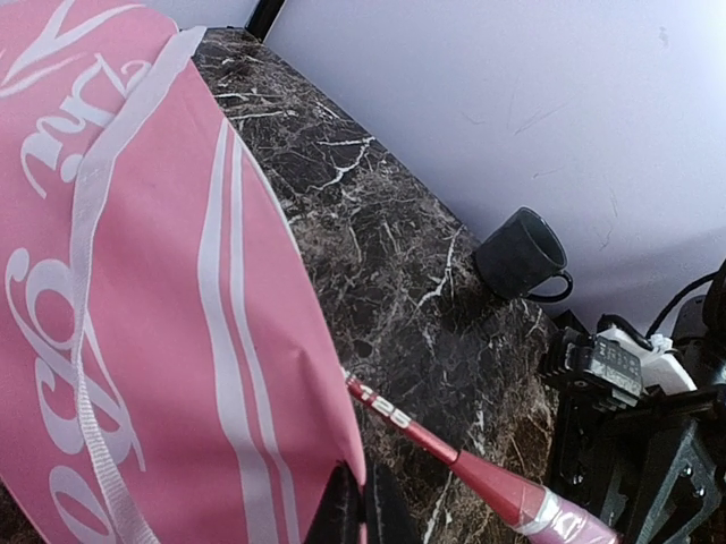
How far back from the lens is point [390, 450]?
Answer: 10.4 inches
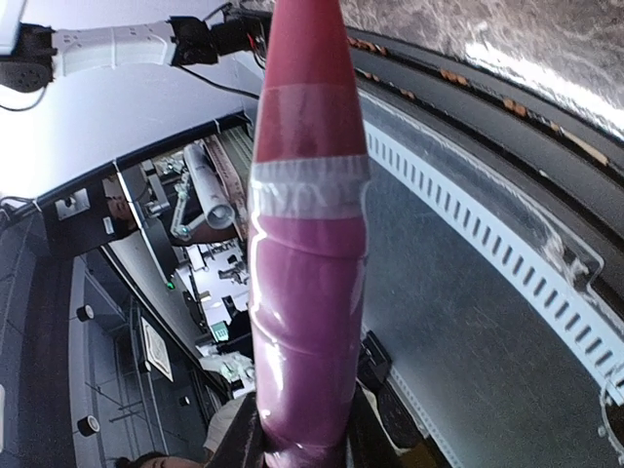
How far back from the lens is point [85, 155]?
Answer: 27.1 inches
